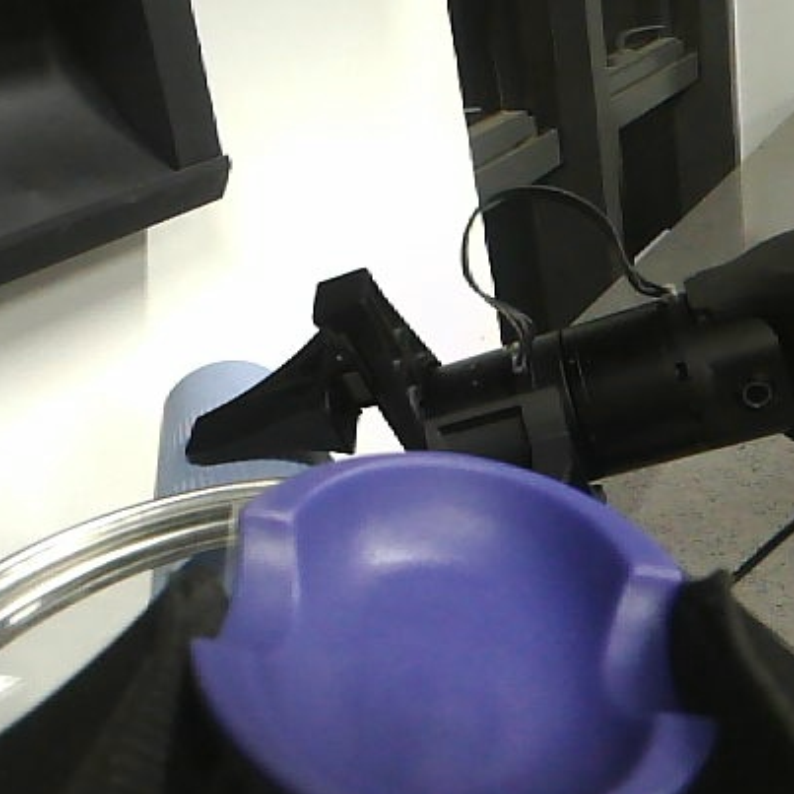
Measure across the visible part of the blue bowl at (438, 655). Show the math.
Physical size ≈ 5.4 cm
Edge pixels: (237, 583), (705, 753)
Size in the image = √((705 - 237)² + (753 - 583)²) = 498 px
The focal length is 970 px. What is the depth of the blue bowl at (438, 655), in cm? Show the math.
Depth = focal length × physical size / size in the image = 970 × 5.4 / 498 = 10.5 cm
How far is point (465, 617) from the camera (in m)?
0.120
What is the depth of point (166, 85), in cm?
49.5
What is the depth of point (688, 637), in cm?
11.0
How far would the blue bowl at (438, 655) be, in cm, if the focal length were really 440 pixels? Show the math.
Depth = focal length × physical size / size in the image = 440 × 5.4 / 498 = 4.8 cm
